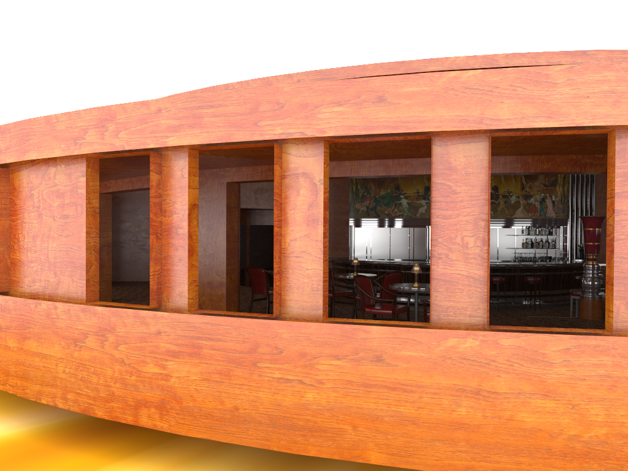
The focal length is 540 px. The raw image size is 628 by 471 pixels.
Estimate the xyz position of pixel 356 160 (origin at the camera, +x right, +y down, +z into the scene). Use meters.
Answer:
(0.54, -1.05, 6.94)

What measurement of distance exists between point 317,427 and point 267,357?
680mm

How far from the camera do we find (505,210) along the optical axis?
1573 centimetres

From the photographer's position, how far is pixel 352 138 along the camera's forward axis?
174 inches

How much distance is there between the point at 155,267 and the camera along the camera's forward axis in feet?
16.5

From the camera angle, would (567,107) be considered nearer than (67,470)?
Yes

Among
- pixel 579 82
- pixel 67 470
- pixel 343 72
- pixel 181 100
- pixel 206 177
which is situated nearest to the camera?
pixel 579 82

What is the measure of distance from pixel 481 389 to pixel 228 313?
213cm

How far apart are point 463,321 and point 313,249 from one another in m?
1.32

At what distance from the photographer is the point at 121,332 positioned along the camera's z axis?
505cm

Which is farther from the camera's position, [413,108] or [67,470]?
[67,470]

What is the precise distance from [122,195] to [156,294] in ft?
35.1

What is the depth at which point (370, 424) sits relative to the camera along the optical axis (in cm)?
418

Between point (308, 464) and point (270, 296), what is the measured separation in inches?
252

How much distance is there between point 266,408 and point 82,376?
205 centimetres

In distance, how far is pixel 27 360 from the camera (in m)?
5.76

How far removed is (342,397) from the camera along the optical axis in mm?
4241

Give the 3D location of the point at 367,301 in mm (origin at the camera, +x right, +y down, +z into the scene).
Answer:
(655, 713, 6641)

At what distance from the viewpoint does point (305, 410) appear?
433 cm

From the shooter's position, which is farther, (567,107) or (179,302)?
(179,302)

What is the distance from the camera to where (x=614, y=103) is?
12.4ft

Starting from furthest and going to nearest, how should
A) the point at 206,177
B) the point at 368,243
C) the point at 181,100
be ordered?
the point at 368,243 → the point at 206,177 → the point at 181,100

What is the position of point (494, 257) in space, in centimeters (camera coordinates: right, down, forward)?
(531, 44, 1598)
